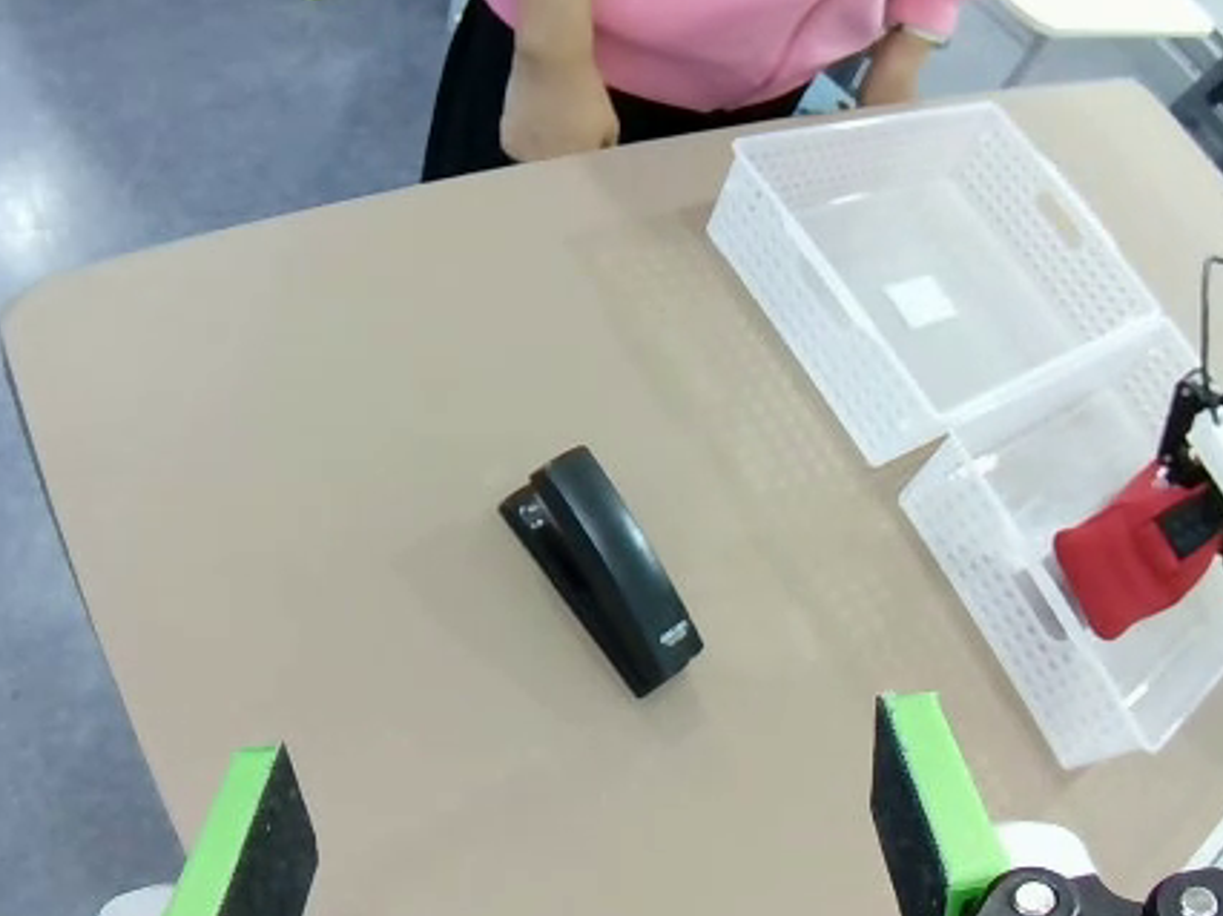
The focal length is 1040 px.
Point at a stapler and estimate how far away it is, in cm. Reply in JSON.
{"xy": [604, 569], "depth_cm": 46.5}
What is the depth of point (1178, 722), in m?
0.466
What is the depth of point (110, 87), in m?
1.821
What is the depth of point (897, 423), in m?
0.566
